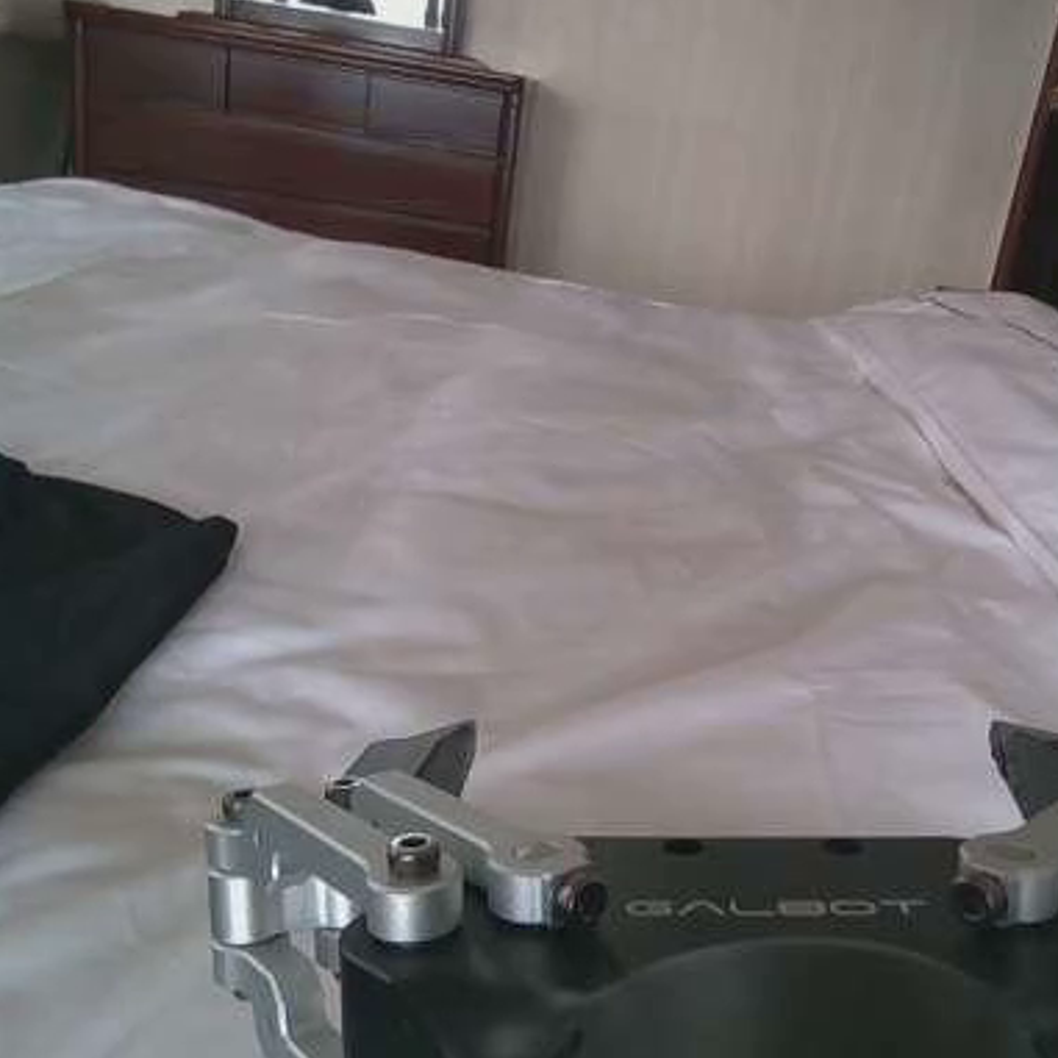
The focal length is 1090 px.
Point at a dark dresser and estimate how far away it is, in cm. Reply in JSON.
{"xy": [304, 131], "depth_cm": 287.7}
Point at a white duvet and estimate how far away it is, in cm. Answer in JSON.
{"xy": [731, 570], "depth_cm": 67.9}
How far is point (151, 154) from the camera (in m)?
2.87
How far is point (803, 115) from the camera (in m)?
3.42
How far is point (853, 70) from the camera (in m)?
3.38
